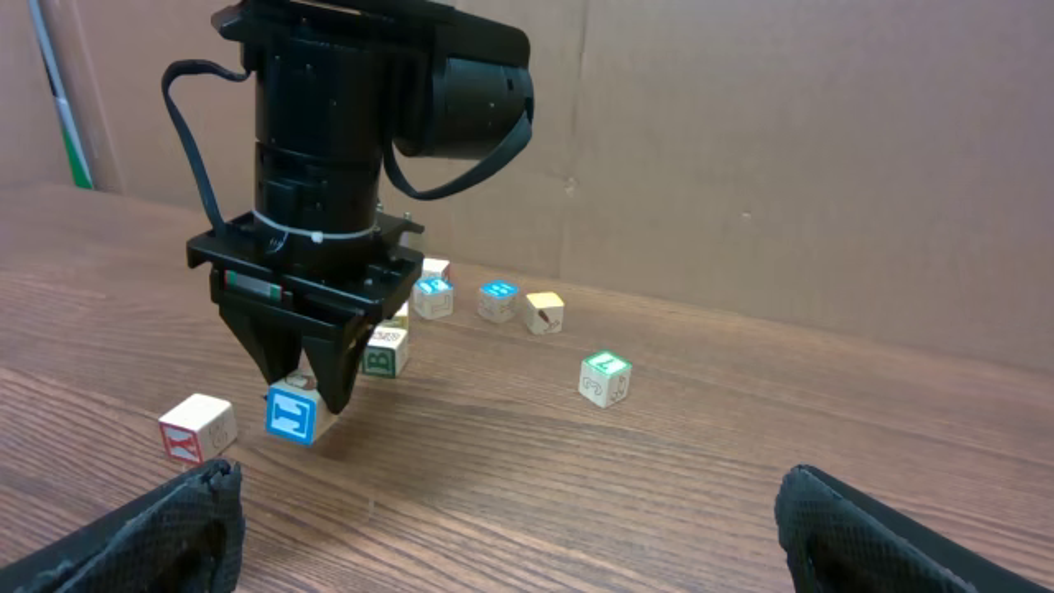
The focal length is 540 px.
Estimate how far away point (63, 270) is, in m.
0.585
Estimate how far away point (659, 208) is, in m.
0.587
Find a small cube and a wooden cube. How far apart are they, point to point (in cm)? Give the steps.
Small cube: at (200, 429), depth ~ 33.1 cm
Wooden cube: at (496, 307), depth ~ 53.5 cm
Gap across the image ~ 18.9 cm
Depth gap = 53.5 - 33.1 = 20.4 cm
Total distance = sqrt(gap across the image**2 + depth gap**2) = sqrt(18.9**2 + 20.4**2) = 27.8 cm
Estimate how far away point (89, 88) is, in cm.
85.4
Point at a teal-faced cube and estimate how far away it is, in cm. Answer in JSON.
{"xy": [386, 354], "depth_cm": 43.4}
